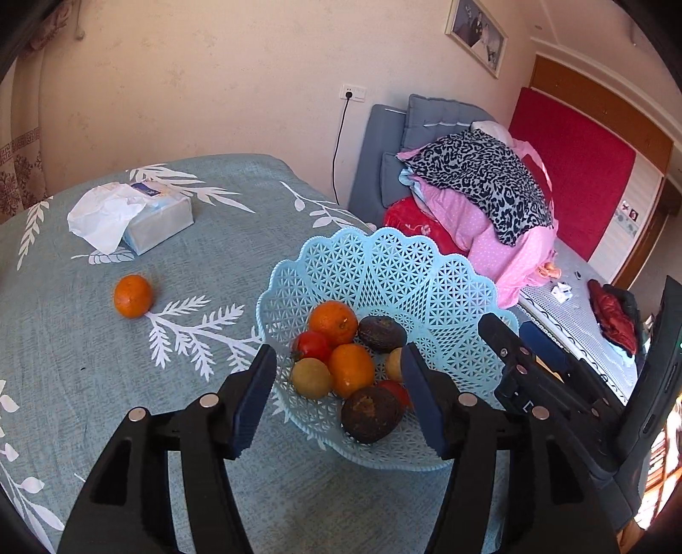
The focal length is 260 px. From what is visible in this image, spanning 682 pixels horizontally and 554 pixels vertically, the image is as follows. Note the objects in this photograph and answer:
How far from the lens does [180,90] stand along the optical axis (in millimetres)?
692

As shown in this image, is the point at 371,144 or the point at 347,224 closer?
the point at 347,224

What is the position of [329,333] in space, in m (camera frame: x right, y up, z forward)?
(-0.007, -0.040, 0.196)

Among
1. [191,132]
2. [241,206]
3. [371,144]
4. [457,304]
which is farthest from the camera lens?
[371,144]

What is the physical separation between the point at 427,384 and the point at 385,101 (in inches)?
66.99

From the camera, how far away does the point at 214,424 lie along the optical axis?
0.066 m

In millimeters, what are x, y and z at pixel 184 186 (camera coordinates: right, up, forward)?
(-254, 155, 362)

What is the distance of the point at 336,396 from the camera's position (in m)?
0.177

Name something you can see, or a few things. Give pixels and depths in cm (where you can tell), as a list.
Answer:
- red tomato (312, 345): 17.9 cm
- blue-grey leaf-print cloth (85, 362)
- tissue box (149, 221): 23.5 cm
- light blue lattice basket (426, 281): 26.2 cm

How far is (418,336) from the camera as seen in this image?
23.9cm

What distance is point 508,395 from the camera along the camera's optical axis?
0.328 feet

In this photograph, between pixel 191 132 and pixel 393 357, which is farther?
pixel 191 132

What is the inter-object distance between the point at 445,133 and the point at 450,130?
0.228ft

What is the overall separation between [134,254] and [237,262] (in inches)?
5.26

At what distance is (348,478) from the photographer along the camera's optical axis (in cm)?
14.1

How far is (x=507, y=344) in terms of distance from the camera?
0.131m

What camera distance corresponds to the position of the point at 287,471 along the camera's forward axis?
13.8 cm

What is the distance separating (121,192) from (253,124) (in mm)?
1002
